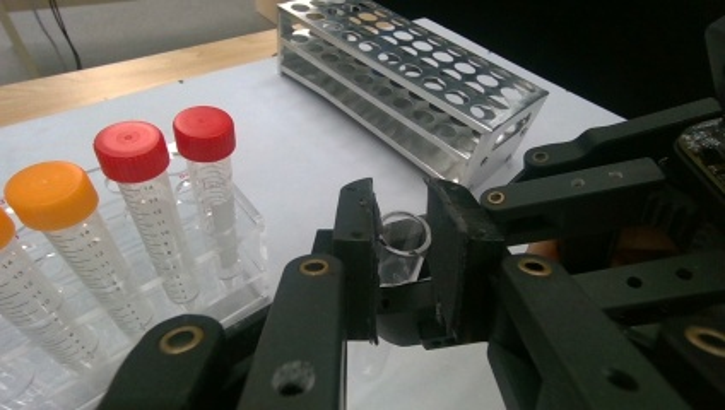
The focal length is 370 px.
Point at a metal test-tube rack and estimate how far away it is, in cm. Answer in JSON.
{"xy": [436, 99], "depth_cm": 27.8}
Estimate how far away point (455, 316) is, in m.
0.084
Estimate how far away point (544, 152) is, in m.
0.126
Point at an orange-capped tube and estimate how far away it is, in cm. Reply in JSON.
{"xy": [52, 195], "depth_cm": 10.9}
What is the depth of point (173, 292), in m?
0.175
